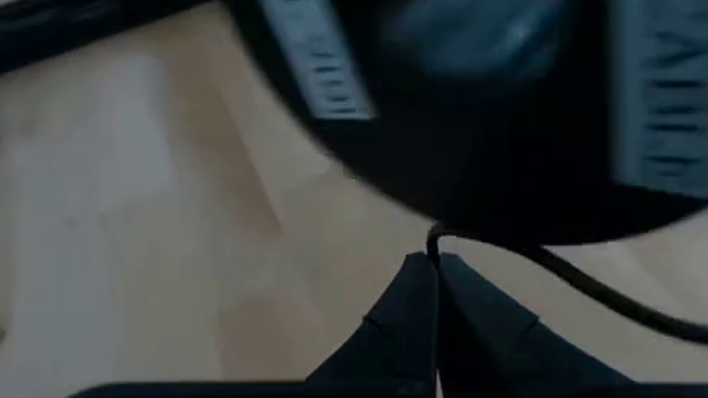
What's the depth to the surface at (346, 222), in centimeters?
24.7 cm

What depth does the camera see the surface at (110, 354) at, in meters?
0.224 m

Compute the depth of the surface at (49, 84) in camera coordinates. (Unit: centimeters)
37.1 cm

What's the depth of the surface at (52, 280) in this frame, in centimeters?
25.6 cm

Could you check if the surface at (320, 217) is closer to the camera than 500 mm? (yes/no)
yes

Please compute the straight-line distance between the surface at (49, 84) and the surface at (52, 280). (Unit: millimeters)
181 mm

